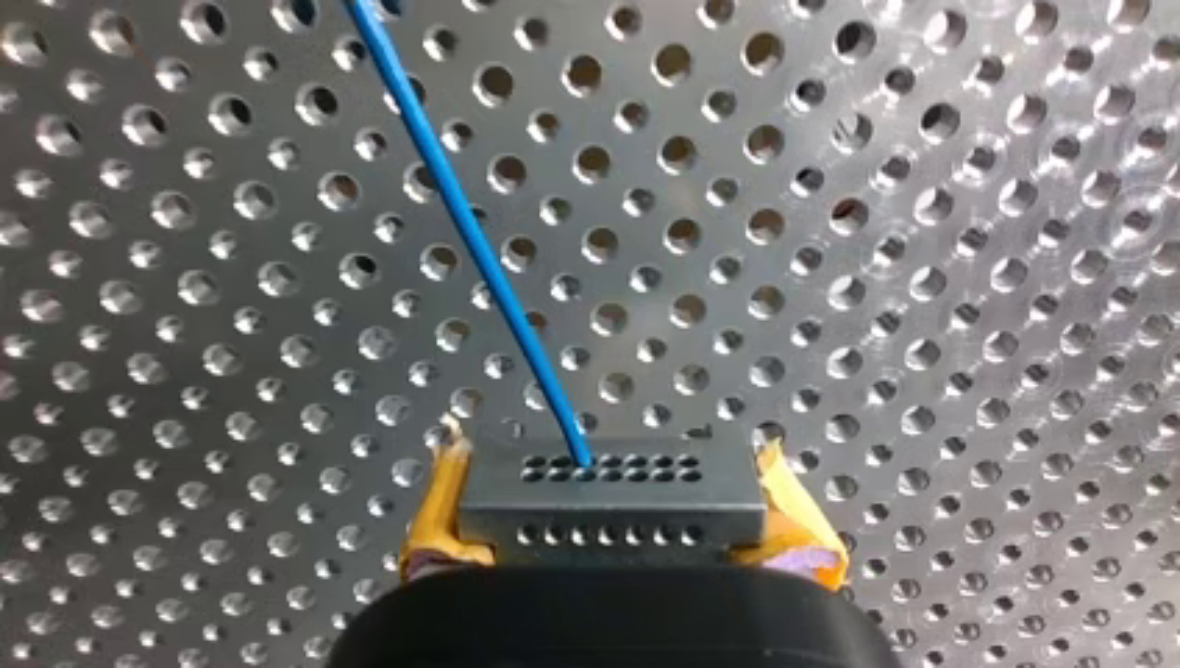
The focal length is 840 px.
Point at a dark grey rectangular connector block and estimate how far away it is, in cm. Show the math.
Pixel: (660, 507)
Opposite edges: (463, 500), (763, 504)
Size in pixels = sqrt((763 - 463)**2 + (504 - 500)**2) = 300 px
True size ~ 4.0 cm
Depth = focal length * true size / size in pixels = 840 * 4.0 / 300 = 11.2 cm
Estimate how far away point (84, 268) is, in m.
0.21
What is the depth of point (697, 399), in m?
0.23
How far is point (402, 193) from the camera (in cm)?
19.9
